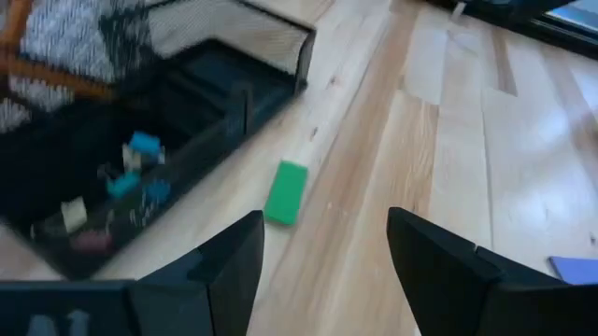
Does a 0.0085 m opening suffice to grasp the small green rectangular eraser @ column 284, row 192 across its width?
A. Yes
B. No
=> B
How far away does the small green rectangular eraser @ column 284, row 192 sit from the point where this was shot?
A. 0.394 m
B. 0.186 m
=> B
